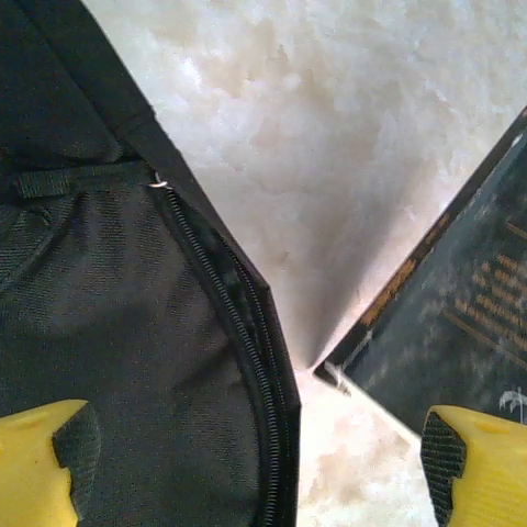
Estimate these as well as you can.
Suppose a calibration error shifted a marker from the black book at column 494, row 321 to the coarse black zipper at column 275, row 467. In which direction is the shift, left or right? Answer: left
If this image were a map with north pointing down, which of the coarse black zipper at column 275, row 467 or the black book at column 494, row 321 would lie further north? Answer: the coarse black zipper
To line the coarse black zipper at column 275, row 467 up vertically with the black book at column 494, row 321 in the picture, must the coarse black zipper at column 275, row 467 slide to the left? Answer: no
